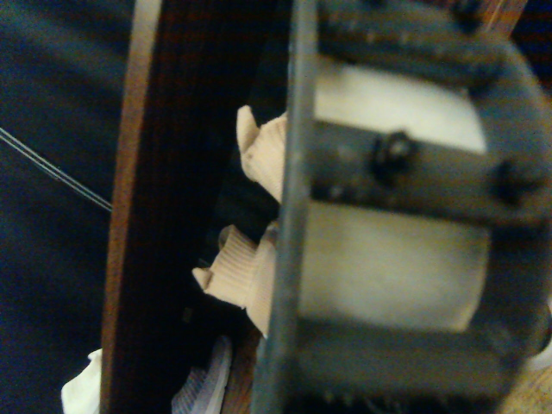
<question>Find the depth of the point at (187,373). Roughly is fine.</question>
<answer>Approximately 11 in.</answer>
<question>What's the depth of the point at (214,350) in this frame? Roughly is fine.</question>
<answer>Approximately 12 in.</answer>
<question>distance camera the point at (177,393)
Roughly is fine.</question>
<answer>Approximately 11 in.</answer>
<question>Is the point at (184,383) more than 20 in from where the picture was taken? Yes or no?</question>
<answer>No.</answer>
<question>Report the point-to-point distance between the point at (177,393) and the point at (214,350). Roughly is fine.</question>
<answer>Approximately 2 in.</answer>
